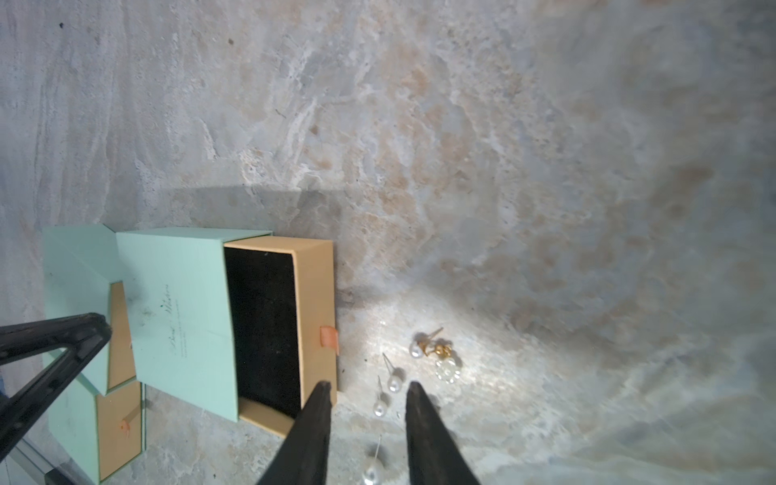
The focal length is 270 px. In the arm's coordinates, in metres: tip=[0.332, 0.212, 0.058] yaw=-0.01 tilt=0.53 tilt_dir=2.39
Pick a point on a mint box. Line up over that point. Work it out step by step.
Mint box: pixel (181, 318)
Going straight down, the gripper lands at: (409, 341)
Error right in the image: about -0.119 m
Error up in the image: about 0.004 m
Image right, in the arm's axes = (cos(yaw), sin(yaw)) = (cos(-0.01), sin(-0.01)) = (1.000, -0.010)
Image up, in the arm's axes = (-sin(yaw), cos(yaw)) = (0.010, 1.000)
Move = error right * image right + error up * image up = -0.119 * (1.000, -0.010) + 0.004 * (0.010, 1.000) = (-0.119, 0.005) m
Target = tip + move = (0.332, 0.212) + (-0.119, 0.005) = (0.213, 0.217) m
Length of the move = sqrt((-0.119)^2 + 0.005^2) = 0.119 m
Lined up to begin with (within 0.02 m)? 0.119 >= 0.02, so no
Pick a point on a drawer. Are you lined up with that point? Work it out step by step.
Drawer: pixel (312, 294)
Going straight down, the gripper lands at: (409, 341)
Error right in the image: about -0.040 m
Error up in the image: about 0.024 m
Image right, in the arm's axes = (cos(yaw), sin(yaw)) = (cos(-0.01), sin(-0.01)) = (1.000, -0.010)
Image up, in the arm's axes = (-sin(yaw), cos(yaw)) = (0.010, 1.000)
Move = error right * image right + error up * image up = -0.040 * (1.000, -0.010) + 0.024 * (0.010, 1.000) = (-0.040, 0.024) m
Target = tip + move = (0.332, 0.212) + (-0.040, 0.024) = (0.292, 0.236) m
Length of the move = sqrt((-0.040)^2 + 0.024^2) = 0.047 m
Lined up (within 0.02 m)? 0.047 >= 0.02, so no
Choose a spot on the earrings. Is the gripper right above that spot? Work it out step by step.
Earrings: pixel (394, 384)
Going straight down, the gripper lands at: (409, 341)
Error right in the image: about -0.006 m
Error up in the image: about -0.021 m
Image right, in the arm's axes = (cos(yaw), sin(yaw)) = (cos(-0.01), sin(-0.01)) = (1.000, -0.010)
Image up, in the arm's axes = (-sin(yaw), cos(yaw)) = (0.010, 1.000)
Move = error right * image right + error up * image up = -0.006 * (1.000, -0.010) + (-0.021) * (0.010, 1.000) = (-0.006, -0.021) m
Target = tip + move = (0.332, 0.212) + (-0.006, -0.021) = (0.326, 0.191) m
Length of the move = sqrt((-0.006)^2 + (-0.021)^2) = 0.022 m
Lined up (within 0.02 m)? 0.022 >= 0.02, so no
